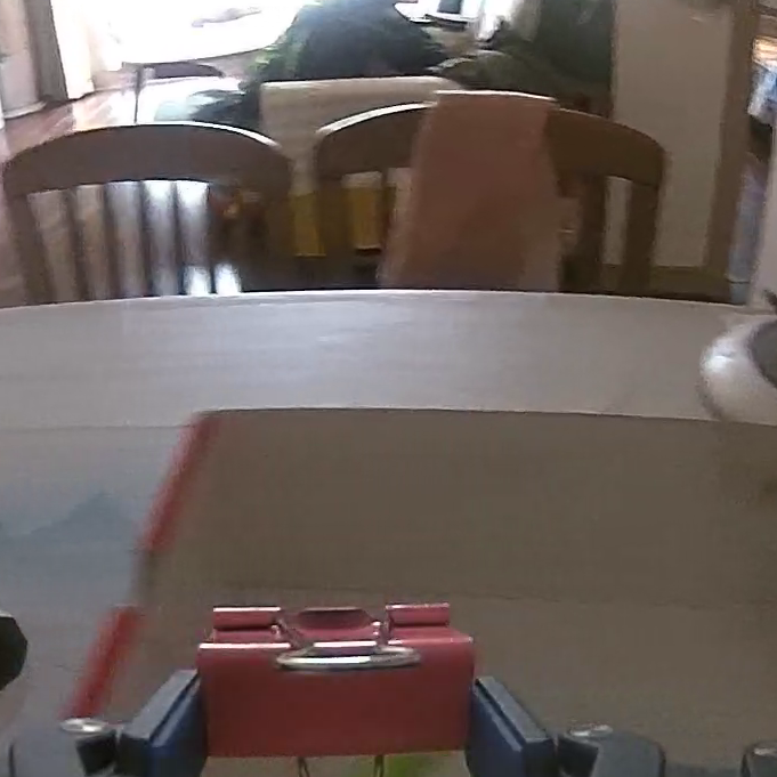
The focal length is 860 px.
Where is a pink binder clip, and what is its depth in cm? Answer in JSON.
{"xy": [317, 681], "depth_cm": 12.7}
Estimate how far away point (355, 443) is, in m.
0.356
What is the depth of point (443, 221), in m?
1.002
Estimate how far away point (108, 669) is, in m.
0.253
